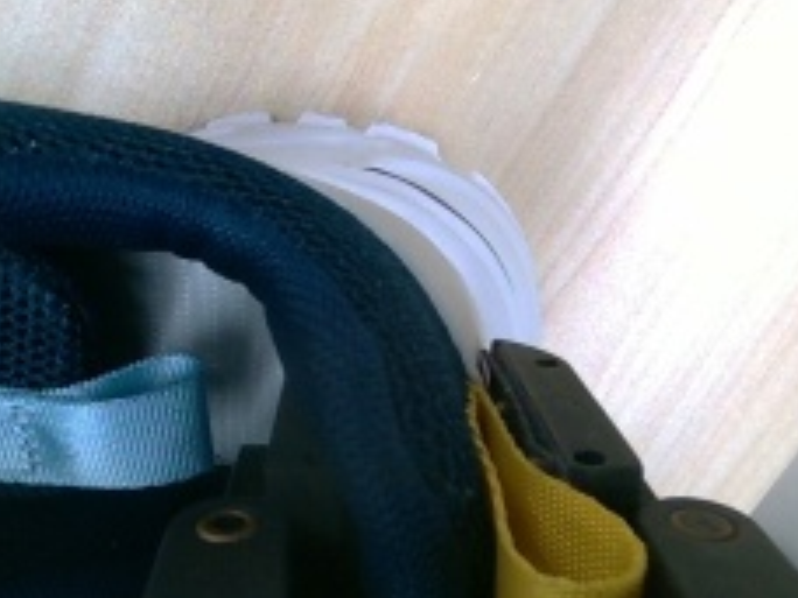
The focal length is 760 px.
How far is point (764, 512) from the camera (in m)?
0.310
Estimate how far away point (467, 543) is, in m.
0.077
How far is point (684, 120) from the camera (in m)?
0.166
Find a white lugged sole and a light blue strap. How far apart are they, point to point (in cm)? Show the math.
White lugged sole: pixel (435, 211), depth ≈ 14.9 cm
Light blue strap: pixel (117, 431), depth ≈ 10.4 cm
Difference in the image plane ≈ 6.2 cm
Depth difference = 14.9 - 10.4 = 4.5 cm
Distance = √(difference in the image plane² + depth difference²) = √(6.2² + 4.5²) = 7.7 cm
